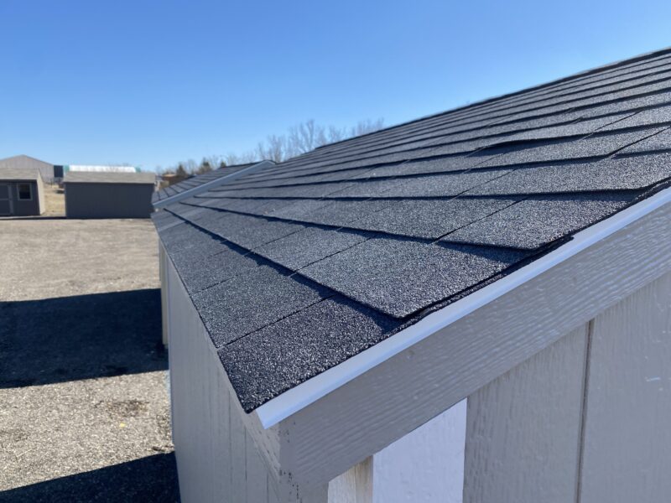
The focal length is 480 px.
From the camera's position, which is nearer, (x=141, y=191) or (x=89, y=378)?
(x=89, y=378)

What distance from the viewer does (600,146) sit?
1.83 metres

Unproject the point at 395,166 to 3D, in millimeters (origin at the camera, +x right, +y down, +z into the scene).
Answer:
(437, -620, 3518)

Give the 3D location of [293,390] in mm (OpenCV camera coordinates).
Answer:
(-78, 256, 890)

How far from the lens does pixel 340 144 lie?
8508 mm

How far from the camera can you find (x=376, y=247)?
5.22ft

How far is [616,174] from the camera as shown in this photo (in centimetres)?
139

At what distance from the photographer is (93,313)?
1151 centimetres

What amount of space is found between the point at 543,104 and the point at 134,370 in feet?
24.3

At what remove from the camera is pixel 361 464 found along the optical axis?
3.29 feet

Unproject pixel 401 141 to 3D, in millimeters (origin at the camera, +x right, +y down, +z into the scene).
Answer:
(692, -1159, 5070)

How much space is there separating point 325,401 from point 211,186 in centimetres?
981

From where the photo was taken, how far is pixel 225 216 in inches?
173

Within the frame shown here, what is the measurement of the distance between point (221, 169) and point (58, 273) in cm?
684

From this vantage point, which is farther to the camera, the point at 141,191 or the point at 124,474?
the point at 141,191

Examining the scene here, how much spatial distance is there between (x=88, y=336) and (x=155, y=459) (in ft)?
16.6

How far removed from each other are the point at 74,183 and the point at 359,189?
3466cm

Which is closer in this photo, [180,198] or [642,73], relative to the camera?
[642,73]

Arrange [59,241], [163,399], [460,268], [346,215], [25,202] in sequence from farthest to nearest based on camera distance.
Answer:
[25,202] > [59,241] > [163,399] > [346,215] > [460,268]

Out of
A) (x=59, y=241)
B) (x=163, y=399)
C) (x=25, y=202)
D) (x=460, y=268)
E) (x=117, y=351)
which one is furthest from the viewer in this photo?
(x=25, y=202)

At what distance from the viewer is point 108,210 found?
34.2 metres

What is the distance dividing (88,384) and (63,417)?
3.61 feet

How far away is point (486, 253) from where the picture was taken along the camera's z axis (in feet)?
3.83
